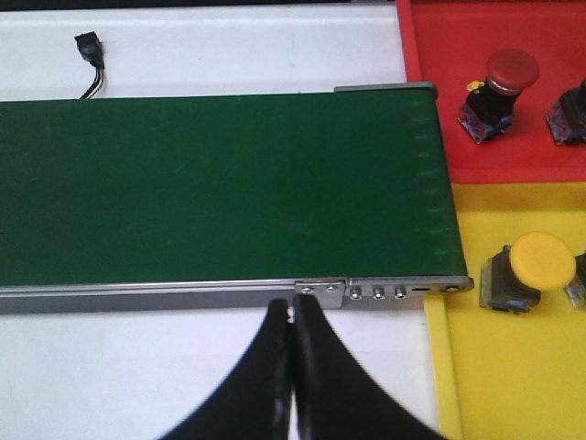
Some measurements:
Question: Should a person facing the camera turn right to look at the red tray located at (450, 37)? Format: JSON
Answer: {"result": "no"}

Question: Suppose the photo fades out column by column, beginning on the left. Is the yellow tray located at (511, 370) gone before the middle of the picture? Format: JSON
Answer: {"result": "no"}

